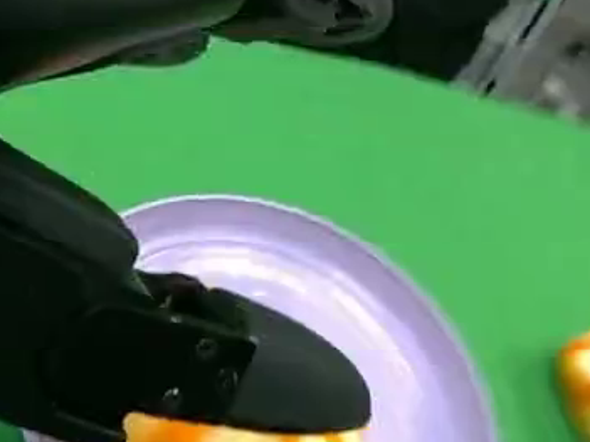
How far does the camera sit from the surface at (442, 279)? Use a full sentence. Measured from the camera, the surface at (442, 279) is 0.393 m away.
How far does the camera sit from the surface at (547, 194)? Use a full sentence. Measured from the camera, the surface at (547, 194) is 0.525 m away.
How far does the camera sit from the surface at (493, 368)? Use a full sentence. Measured from the camera, the surface at (493, 368) is 0.353 m away.
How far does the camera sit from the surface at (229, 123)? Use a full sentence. Measured from the camera, the surface at (229, 123) is 0.438 m away.
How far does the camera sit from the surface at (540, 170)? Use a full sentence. Measured from the camera, the surface at (540, 170) is 0.553 m away.
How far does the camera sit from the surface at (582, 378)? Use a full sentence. Measured from the camera, the surface at (582, 378) is 0.332 m away.
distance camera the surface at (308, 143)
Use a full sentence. Measured from the camera, the surface at (308, 143) is 0.454 m away.
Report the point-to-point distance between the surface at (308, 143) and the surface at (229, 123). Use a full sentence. The distance separating the surface at (308, 143) and the surface at (229, 123) is roughly 0.056 m.
